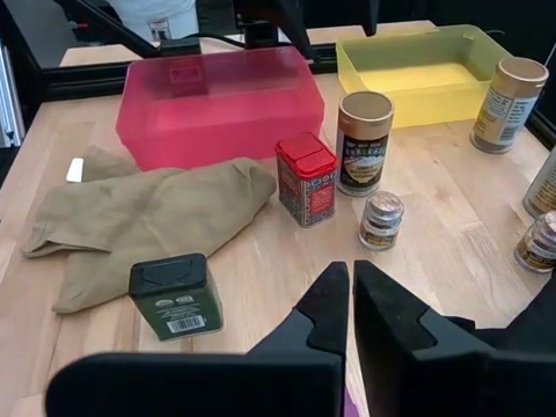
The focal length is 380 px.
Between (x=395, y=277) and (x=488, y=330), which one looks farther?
(x=395, y=277)

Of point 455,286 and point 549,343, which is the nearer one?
point 549,343

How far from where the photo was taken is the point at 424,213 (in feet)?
1.408

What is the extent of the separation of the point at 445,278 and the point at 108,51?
713 mm

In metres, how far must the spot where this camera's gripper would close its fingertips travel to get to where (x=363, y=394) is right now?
0.241

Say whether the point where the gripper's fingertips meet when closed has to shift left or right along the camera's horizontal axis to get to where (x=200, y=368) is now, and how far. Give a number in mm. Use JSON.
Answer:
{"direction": "left", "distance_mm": 28}

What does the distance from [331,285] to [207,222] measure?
33.1 centimetres

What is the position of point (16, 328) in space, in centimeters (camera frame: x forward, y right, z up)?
(36.5, -23.8, -11.0)

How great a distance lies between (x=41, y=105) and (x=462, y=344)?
0.714 meters

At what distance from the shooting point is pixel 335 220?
1.411 ft

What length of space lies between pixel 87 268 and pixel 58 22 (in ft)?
10.099

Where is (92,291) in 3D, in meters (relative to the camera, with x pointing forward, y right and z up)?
(0.369, -0.174, -0.078)

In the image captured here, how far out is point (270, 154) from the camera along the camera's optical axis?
1.650 ft

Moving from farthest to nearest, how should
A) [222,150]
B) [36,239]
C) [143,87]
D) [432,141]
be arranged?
1. [143,87]
2. [432,141]
3. [222,150]
4. [36,239]

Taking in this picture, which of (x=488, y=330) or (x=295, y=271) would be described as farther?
(x=295, y=271)

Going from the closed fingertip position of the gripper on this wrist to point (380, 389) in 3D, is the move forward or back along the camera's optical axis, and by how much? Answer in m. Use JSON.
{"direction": "back", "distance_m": 0.036}

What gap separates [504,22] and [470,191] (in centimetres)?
116.7

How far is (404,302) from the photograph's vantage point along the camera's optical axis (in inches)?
2.93

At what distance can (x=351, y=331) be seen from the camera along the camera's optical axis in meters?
0.323

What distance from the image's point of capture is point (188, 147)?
475 mm

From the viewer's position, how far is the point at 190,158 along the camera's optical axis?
486mm

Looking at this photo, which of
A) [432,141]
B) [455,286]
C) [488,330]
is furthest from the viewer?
[432,141]

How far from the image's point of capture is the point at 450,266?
0.378m

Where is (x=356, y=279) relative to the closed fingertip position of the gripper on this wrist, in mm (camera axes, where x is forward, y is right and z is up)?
(-17, -2, 2)

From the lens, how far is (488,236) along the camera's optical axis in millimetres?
401

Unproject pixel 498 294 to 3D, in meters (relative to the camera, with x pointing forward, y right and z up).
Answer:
(0.353, 0.219, -0.086)

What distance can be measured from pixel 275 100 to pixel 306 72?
3.31 inches
